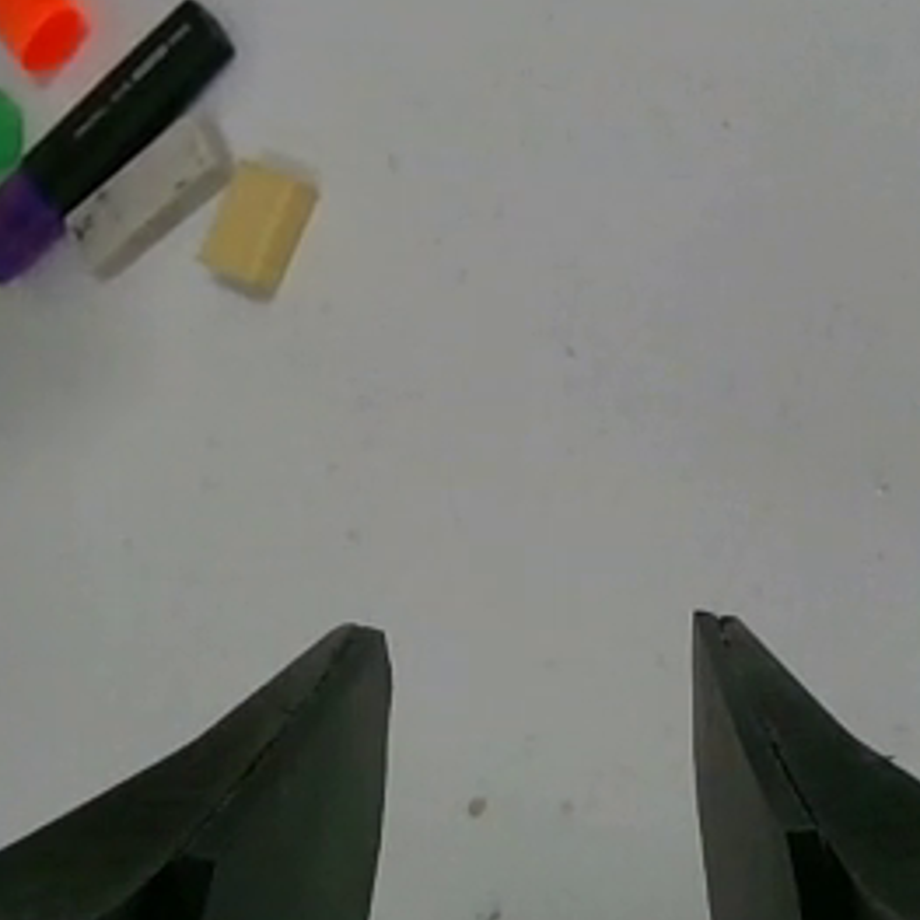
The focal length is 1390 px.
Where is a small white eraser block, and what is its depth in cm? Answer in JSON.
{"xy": [173, 180], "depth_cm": 39.7}
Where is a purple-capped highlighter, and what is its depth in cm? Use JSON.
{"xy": [141, 96], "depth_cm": 40.5}
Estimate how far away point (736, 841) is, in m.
0.104
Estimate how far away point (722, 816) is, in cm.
11.3
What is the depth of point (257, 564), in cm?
38.0
